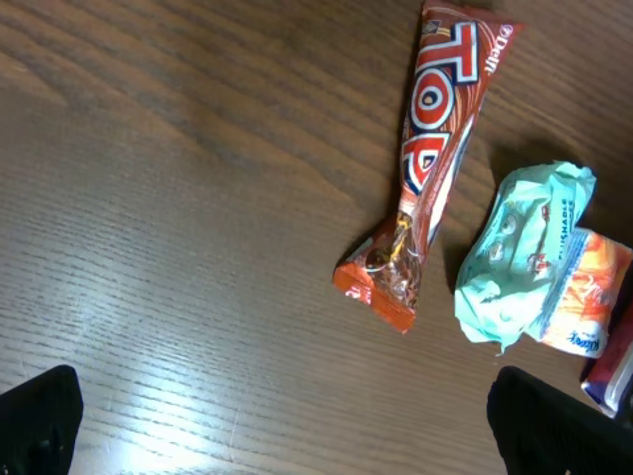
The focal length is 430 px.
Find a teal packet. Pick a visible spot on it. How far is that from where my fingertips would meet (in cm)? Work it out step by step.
Where the fingertips would meet: at (280, 390), depth ≈ 9.5 cm
Teal packet: at (511, 269), depth ≈ 24.5 cm
Forward = object depth − fingertip depth = 24.5 − 9.5 = 15.0 cm
Right of the fingertips ≈ 13.1 cm
Down from the fingertips ≈ -1.6 cm
Straight-line distance = √(forward² + right² + down²) = √(15.0² + 13.1² + (-1.6)²) = 20.0 cm
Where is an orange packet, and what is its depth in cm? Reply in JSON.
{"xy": [467, 37], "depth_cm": 21.5}
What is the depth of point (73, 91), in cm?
21.4
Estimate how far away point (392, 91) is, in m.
0.24
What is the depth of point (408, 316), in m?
0.24
